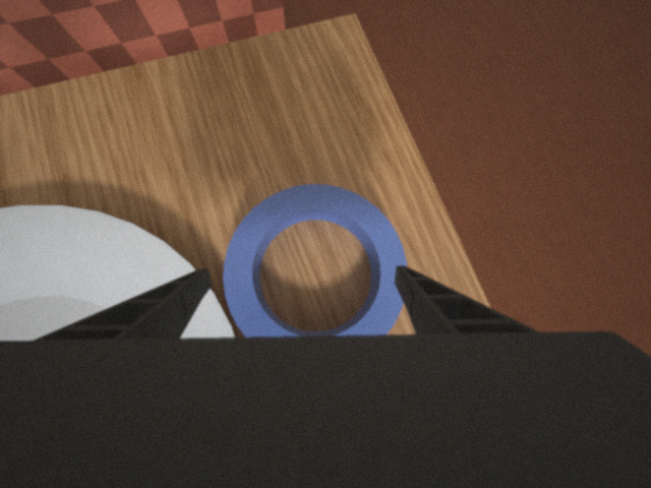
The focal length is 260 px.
Pixel column 336, row 260 has a depth from the camera of seven inches.
Pixel column 634, row 258 has a depth from the camera of forty-seven inches.
Pixel column 366, row 55 has a depth from the camera of eight inches.
Pixel column 467, row 216 has a depth from the camera of forty-six inches.
Pixel column 468, row 29 has a depth from the camera of fifty-five inches.
Pixel column 214, row 194 has a depth from the camera of seven inches.
